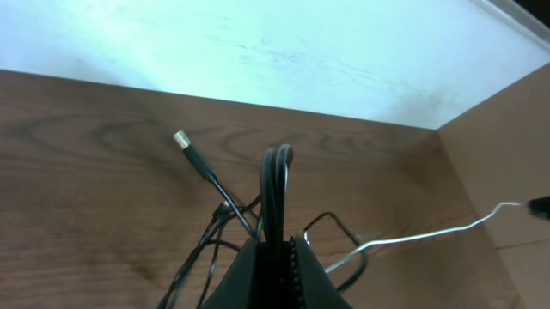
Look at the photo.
Give the depth of the spot at x=252, y=83 relative to the camera. Measure in millimeters. A rough figure will do. Leave out the unit.
=> 543
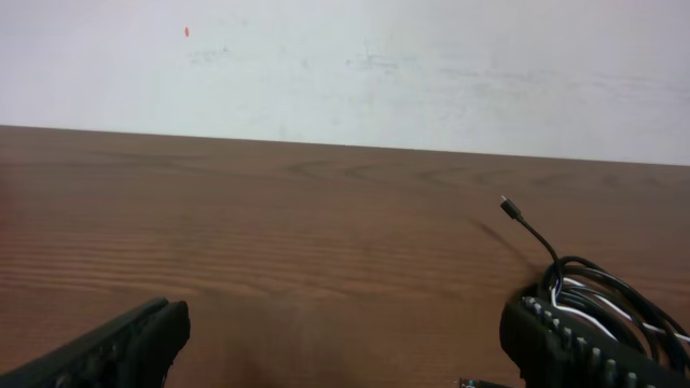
Give the depth of the spot at x=259, y=295 relative to the camera. Measure in millimeters. A rough figure will do. Leave out the unit.
=> 314
